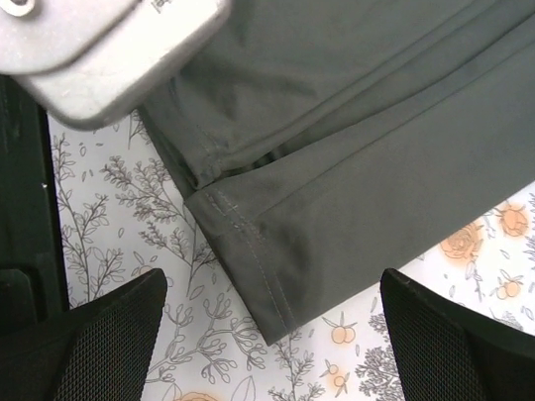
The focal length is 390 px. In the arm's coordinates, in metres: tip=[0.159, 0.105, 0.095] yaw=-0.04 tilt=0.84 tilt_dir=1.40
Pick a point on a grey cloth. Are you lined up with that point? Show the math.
Grey cloth: pixel (351, 122)
Spot straight below the gripper: (254, 254)
Error right in the image ~ 0.058 m
Error up in the image ~ 0.079 m
Image right, in the arm's axes = (cos(yaw), sin(yaw)) = (cos(-0.04), sin(-0.04)) = (0.999, -0.040)
Image up, in the arm's axes = (-sin(yaw), cos(yaw)) = (0.040, 0.999)
Move = error right * image right + error up * image up = 0.058 * (0.999, -0.040) + 0.079 * (0.040, 0.999) = (0.061, 0.077) m
Target = tip + move = (0.159, 0.105) + (0.061, 0.077) = (0.220, 0.182) m
Length of the move = sqrt(0.061**2 + 0.077**2) = 0.098 m
Lined up (within 0.02 m)? 0.098 >= 0.02, so no
